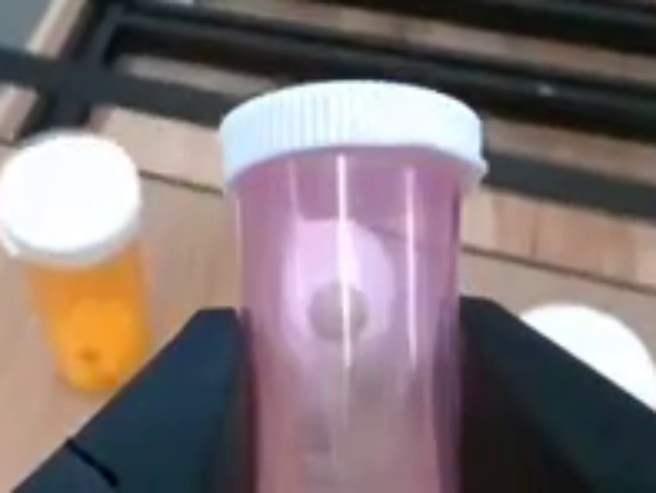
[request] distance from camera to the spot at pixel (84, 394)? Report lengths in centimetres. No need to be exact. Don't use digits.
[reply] twenty-three centimetres
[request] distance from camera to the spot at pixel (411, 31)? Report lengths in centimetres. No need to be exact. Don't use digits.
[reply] fifty centimetres
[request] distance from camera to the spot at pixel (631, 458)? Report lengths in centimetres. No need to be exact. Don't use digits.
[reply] eight centimetres
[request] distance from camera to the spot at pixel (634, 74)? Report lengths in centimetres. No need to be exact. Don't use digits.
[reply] forty-eight centimetres
